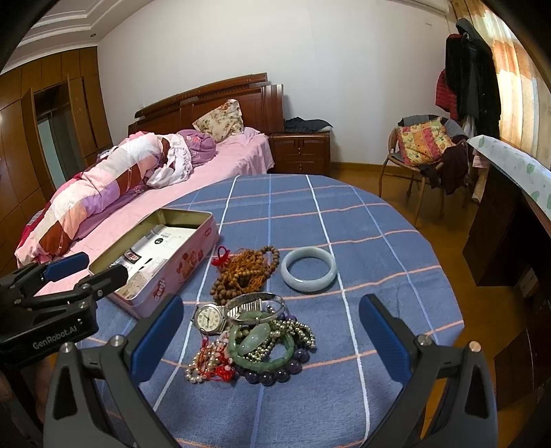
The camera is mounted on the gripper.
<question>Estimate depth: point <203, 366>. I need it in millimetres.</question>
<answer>174 millimetres</answer>
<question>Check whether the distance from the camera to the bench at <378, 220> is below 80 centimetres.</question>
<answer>yes</answer>
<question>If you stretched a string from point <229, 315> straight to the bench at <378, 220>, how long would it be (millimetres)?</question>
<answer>283 millimetres</answer>
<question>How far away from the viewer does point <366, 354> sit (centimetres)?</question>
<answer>16.4 centimetres</answer>
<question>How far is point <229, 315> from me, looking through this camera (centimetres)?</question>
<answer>20.3 centimetres</answer>
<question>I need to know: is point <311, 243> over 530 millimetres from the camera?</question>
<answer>no</answer>
